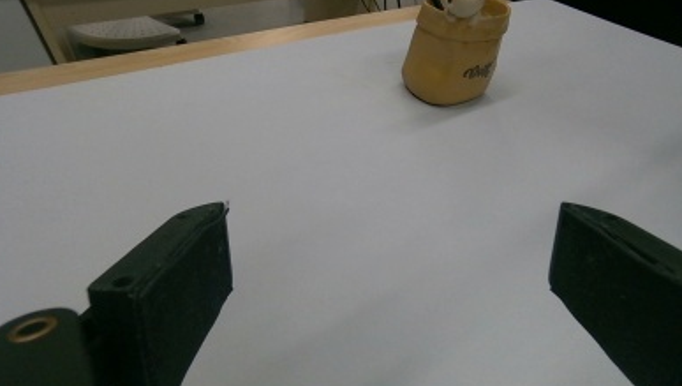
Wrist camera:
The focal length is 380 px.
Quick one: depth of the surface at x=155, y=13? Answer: approx. 51.5 in
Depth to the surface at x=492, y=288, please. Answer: approx. 8.2 in
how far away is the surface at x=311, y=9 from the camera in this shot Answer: approx. 82.2 in
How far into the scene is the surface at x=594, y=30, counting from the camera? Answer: approx. 20.3 in
